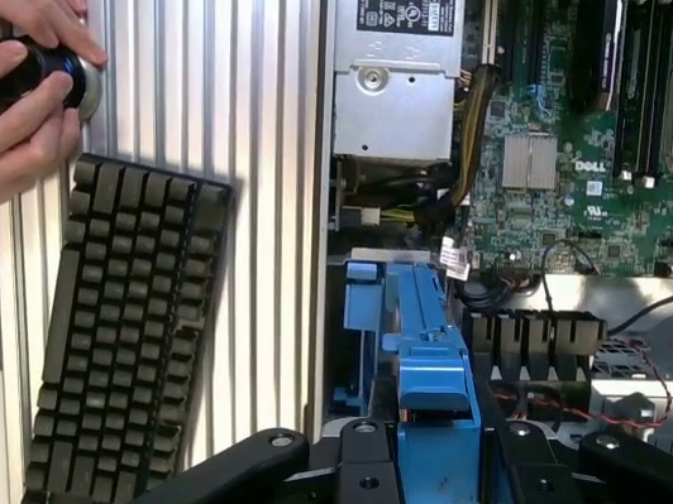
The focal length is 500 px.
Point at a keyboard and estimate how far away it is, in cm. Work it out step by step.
Position in the image: (115, 337)
Edge pixels: (47, 345), (194, 369)
Span in pixels = √((194 − 47)² + (369 − 345)²) = 149 px
Physical span ≈ 12.1 cm
Depth = focal length × physical span ÷ span in pixels = 500 × 12.1 ÷ 149 = 40.6 cm
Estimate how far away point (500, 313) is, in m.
0.369
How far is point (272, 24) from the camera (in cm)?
41.8
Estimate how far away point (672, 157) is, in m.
0.419
